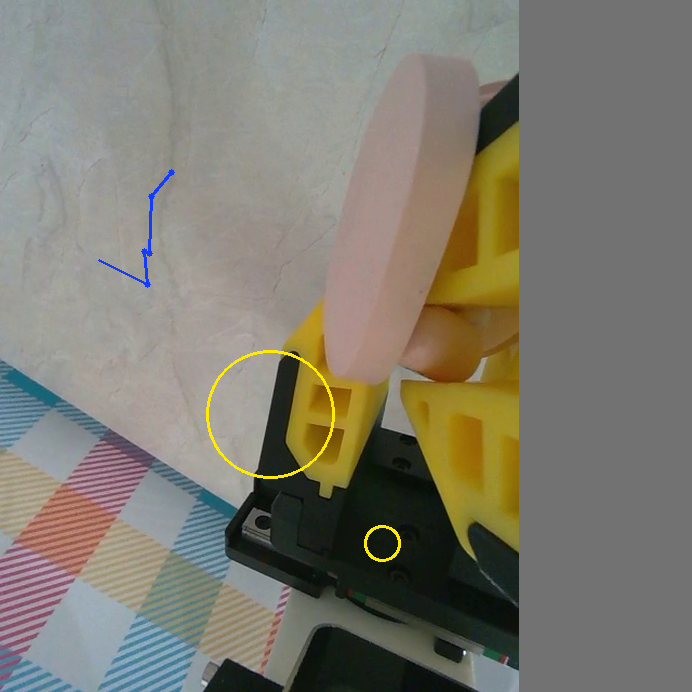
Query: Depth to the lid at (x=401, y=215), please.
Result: 6.1 centimetres
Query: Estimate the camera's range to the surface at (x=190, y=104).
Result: 31.7 centimetres
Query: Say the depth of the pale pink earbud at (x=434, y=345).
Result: 7.8 centimetres
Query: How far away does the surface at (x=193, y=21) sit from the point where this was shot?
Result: 28.6 centimetres
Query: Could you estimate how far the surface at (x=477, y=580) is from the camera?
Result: 11.0 centimetres
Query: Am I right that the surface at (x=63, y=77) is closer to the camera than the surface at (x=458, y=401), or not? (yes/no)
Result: No
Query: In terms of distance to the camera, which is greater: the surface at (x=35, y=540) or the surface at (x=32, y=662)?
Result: The surface at (x=35, y=540)
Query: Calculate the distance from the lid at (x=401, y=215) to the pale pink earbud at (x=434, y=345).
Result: 2.8 centimetres
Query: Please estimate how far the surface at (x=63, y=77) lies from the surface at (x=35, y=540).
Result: 50.6 centimetres
